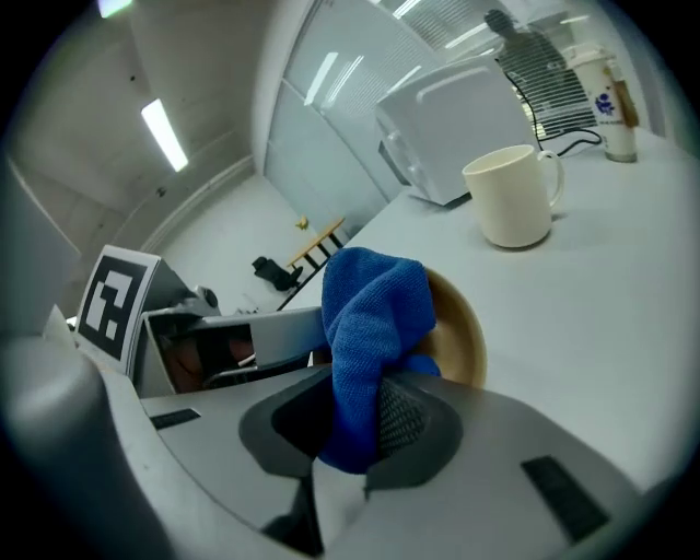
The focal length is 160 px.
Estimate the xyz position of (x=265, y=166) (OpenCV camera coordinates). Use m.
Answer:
(-1.621, -2.083, 2.431)

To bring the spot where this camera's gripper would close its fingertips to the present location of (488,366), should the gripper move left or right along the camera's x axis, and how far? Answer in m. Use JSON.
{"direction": "right", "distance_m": 0.102}

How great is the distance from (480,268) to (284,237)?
3475mm

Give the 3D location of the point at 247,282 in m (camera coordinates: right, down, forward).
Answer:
(-2.132, 0.021, 2.967)

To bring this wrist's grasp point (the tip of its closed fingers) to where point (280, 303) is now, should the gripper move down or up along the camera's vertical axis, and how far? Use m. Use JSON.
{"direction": "down", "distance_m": 0.408}

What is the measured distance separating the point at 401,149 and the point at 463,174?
0.189 m

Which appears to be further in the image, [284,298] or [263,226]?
[284,298]

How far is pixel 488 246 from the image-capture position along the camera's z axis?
168 millimetres

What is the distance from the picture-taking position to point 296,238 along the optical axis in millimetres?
3240

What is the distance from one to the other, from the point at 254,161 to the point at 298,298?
348.1 centimetres

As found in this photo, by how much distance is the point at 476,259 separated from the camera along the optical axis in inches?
6.69

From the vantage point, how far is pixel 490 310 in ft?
0.392

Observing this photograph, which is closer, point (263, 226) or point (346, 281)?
point (346, 281)

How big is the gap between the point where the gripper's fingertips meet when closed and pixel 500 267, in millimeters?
174

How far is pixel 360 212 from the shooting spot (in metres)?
1.964

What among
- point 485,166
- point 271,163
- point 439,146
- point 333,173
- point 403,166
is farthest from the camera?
point 271,163

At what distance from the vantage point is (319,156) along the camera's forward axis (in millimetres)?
1608

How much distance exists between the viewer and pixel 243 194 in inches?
105.32

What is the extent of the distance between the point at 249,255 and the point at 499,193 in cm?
359.0

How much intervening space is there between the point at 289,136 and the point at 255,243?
2.060m

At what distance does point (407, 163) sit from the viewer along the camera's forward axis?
11.94 inches

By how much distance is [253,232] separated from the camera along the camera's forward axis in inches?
113.29

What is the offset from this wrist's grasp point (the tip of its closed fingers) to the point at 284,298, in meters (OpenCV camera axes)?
(-1.471, 0.294, 3.235)

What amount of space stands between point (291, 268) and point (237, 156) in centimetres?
264.5

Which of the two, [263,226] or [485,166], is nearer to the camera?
[485,166]

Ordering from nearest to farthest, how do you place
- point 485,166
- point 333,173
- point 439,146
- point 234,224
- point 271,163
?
point 485,166 < point 439,146 < point 333,173 < point 271,163 < point 234,224

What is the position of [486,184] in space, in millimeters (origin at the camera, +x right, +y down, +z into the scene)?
(120, -89, 115)
